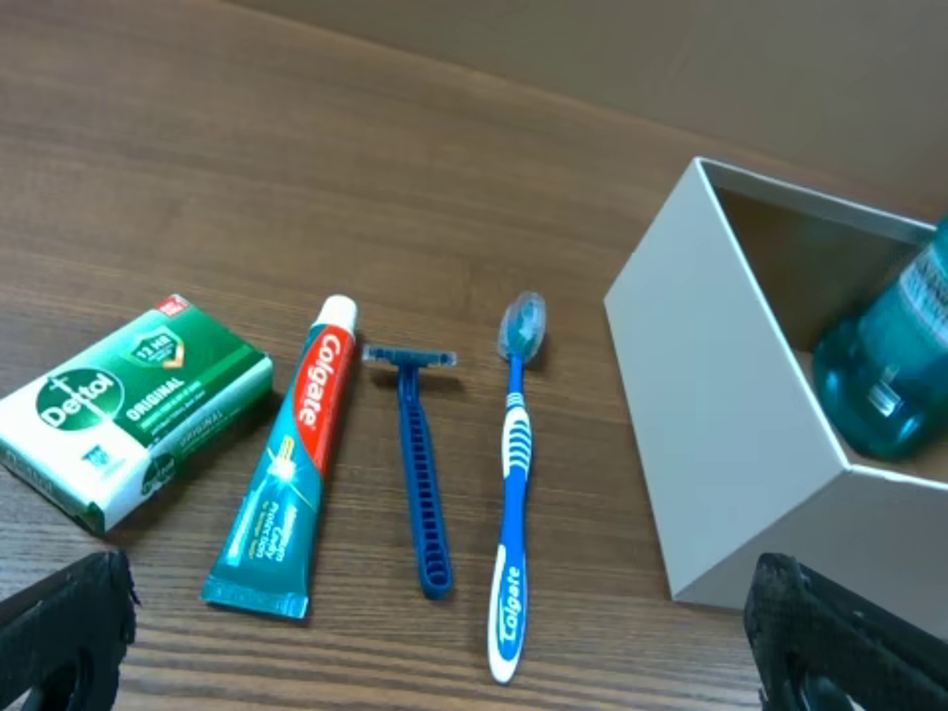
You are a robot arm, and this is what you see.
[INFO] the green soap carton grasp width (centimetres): 5.3
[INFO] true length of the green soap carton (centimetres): 8.6
